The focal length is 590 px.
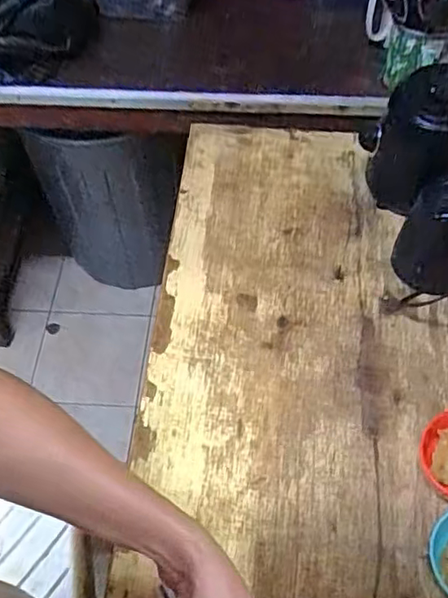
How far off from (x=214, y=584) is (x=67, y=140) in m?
1.066

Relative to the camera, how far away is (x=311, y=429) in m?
0.698

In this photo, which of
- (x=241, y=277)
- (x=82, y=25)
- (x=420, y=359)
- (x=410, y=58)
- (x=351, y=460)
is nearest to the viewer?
(x=351, y=460)

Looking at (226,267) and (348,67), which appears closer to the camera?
(226,267)

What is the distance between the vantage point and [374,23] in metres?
1.041

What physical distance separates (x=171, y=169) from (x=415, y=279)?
2.235 feet

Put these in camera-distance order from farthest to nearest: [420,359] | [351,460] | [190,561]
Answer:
1. [420,359]
2. [351,460]
3. [190,561]

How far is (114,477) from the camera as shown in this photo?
17.50 inches

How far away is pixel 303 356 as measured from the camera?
759 mm

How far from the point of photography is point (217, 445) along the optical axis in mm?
687

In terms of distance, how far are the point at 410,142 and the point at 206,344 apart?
0.392 m

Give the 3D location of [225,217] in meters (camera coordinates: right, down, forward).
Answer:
(0.002, -0.111, 0.900)

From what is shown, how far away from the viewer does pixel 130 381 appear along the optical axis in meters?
1.635

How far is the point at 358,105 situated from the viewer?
0.997m

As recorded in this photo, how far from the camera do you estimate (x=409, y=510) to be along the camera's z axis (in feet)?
2.079

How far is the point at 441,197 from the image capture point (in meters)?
0.805

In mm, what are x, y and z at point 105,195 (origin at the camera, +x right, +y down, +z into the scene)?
(-290, -240, 1532)

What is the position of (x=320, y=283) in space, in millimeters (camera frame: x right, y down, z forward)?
(133, -17, 833)

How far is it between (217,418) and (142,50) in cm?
80.3

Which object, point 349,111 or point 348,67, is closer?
point 349,111

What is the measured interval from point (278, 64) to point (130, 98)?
1.610 feet

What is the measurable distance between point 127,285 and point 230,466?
3.865 ft

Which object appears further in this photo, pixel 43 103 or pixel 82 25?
pixel 82 25
